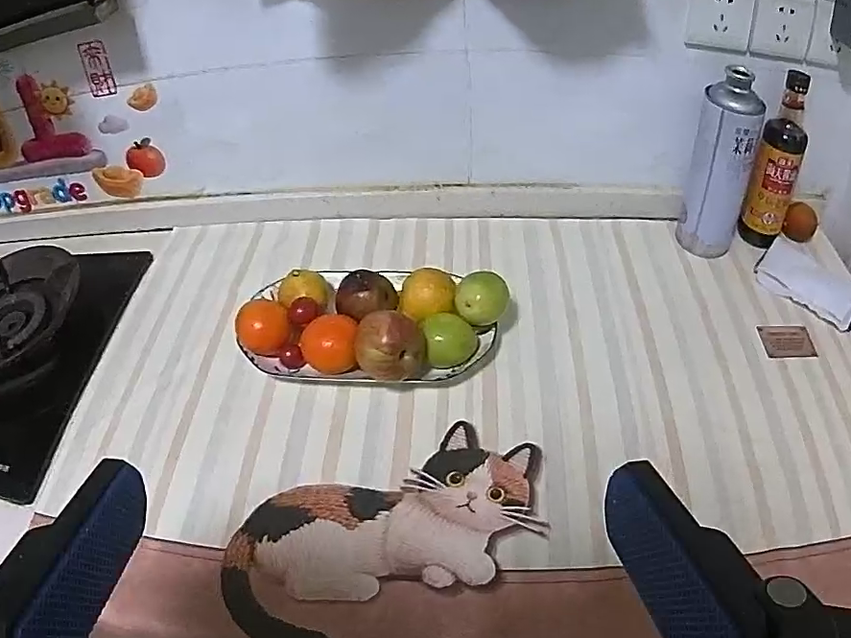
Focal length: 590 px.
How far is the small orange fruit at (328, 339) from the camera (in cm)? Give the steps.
Physical size ≈ 5.9 cm
Edges: (326, 373), (330, 314)
Size in the image = sqrt((330 - 326)^2 + (373 - 314)^2) = 59 px
Depth = focal length * physical size / size in the image = 590 * 5.9 / 59 = 59.0 cm
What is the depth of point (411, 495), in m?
0.50
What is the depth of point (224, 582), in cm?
45.4
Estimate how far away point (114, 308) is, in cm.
72.3
